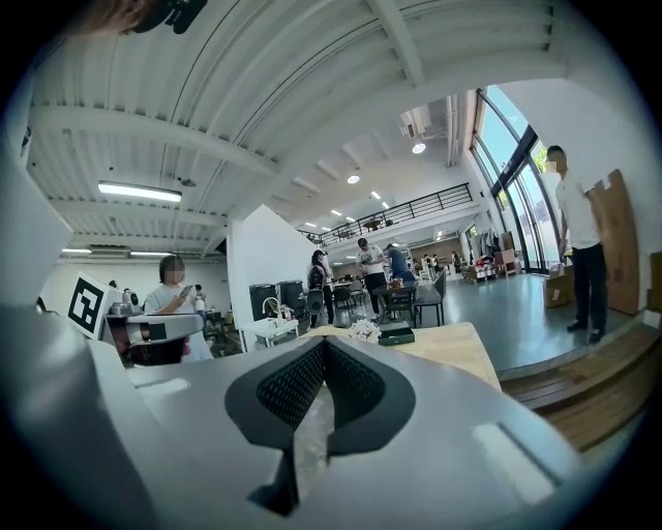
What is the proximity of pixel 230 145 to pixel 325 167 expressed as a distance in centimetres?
626.5

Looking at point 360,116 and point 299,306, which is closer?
point 360,116

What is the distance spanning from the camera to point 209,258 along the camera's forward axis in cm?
452.3

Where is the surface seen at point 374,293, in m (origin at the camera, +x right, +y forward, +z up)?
(0.679, 2.254, -0.482)

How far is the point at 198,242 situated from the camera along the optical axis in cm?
378.5

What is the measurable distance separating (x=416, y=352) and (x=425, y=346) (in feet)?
0.289

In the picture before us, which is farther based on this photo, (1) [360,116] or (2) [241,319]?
(2) [241,319]

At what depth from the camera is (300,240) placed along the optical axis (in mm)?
5205

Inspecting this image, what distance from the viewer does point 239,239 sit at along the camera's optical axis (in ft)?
9.018

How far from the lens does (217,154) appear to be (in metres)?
1.307

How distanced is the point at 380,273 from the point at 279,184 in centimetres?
224.8

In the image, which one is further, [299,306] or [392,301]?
[299,306]

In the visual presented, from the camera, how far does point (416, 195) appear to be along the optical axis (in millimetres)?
6055

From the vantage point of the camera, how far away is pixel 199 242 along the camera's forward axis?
380.6cm

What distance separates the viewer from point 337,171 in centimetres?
712.2

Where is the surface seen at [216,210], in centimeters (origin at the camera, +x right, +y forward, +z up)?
(-224.1, 266.5, 100.4)

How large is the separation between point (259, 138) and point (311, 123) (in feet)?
2.027

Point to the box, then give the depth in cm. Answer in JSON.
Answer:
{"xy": [394, 332], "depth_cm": 102.3}
